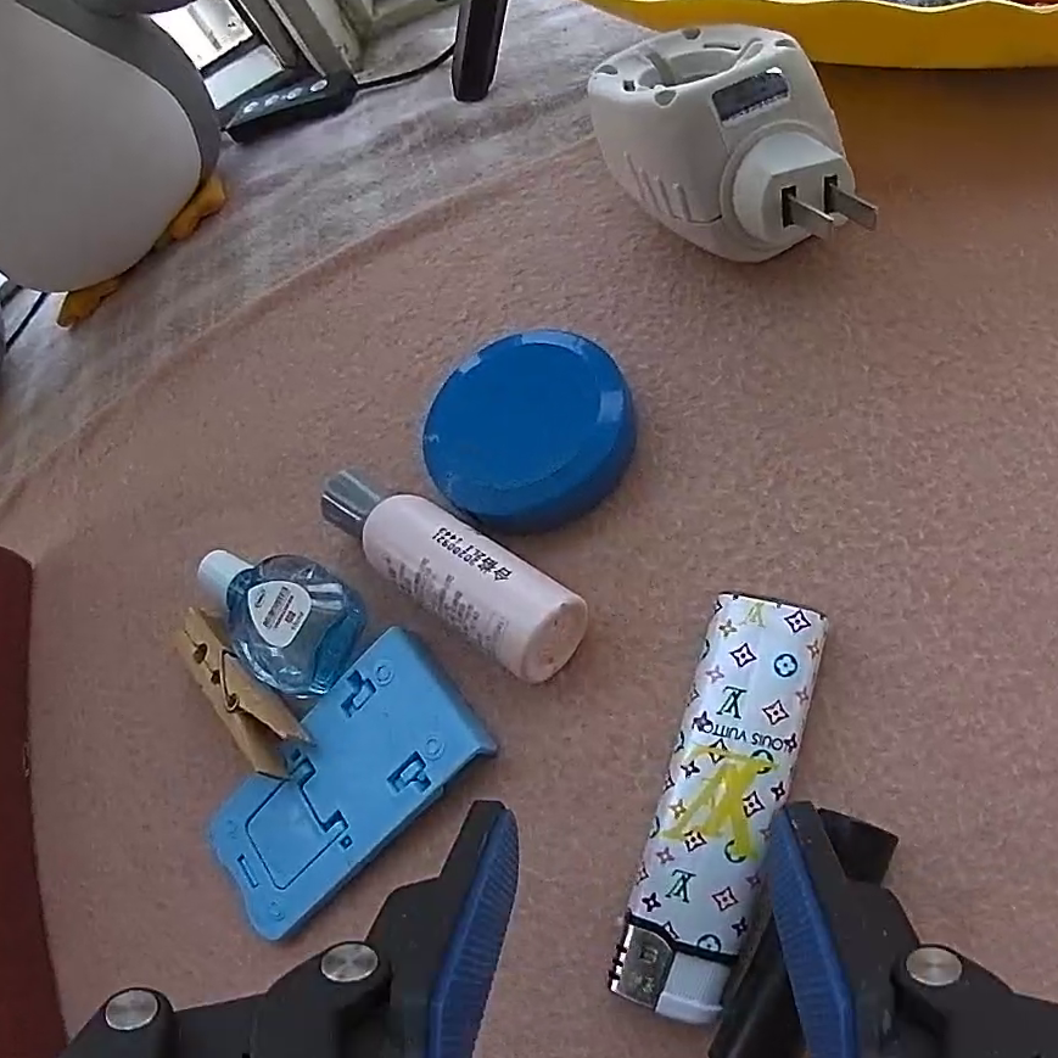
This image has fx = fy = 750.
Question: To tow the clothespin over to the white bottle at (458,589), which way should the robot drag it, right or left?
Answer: right

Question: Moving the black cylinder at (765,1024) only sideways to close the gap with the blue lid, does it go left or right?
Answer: left

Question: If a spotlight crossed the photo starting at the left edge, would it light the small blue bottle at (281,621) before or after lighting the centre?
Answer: before

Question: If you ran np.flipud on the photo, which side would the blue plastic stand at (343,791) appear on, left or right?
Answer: left

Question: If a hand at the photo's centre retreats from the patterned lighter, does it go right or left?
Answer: left

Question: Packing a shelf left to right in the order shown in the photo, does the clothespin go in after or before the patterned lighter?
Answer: before

